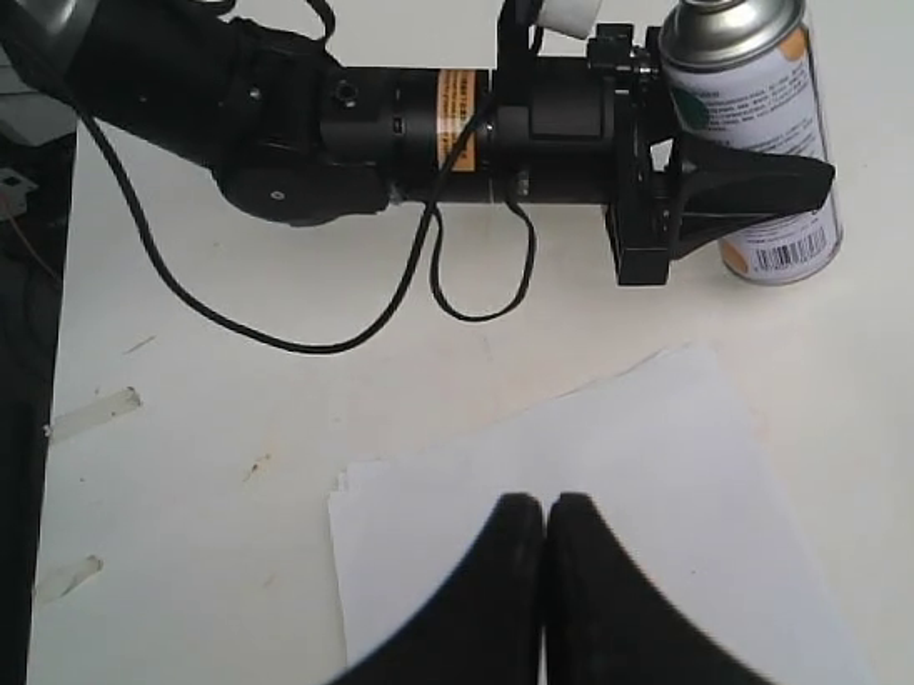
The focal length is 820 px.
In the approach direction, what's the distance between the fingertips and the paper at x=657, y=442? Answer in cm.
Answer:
Around 28.0 cm.
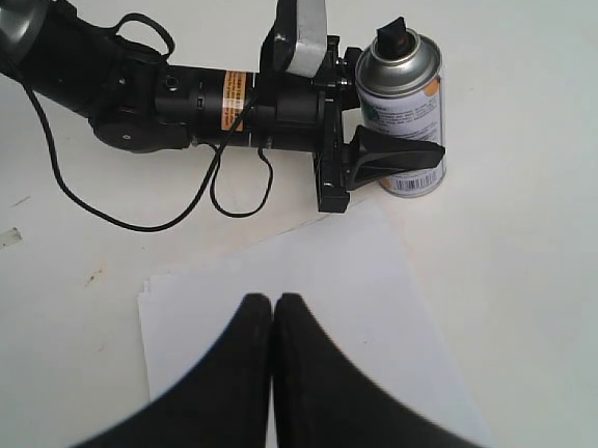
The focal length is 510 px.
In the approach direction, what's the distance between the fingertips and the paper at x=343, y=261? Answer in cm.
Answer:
Around 28.1 cm.
